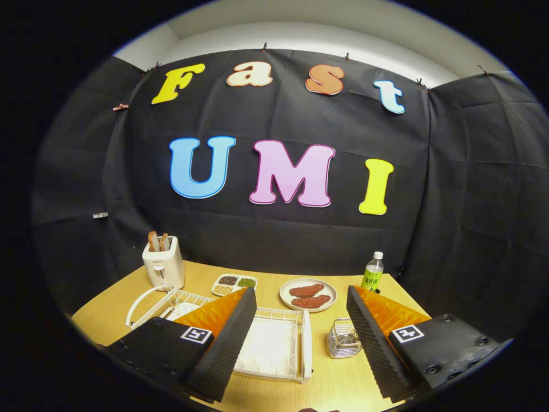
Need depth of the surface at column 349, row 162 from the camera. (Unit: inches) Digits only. 30.0
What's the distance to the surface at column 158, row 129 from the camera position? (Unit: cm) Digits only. 72.1
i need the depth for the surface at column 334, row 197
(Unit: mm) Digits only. 779
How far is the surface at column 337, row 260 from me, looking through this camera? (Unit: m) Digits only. 0.816
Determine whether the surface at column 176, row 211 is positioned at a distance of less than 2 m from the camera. Yes.
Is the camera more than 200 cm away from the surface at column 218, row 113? No.
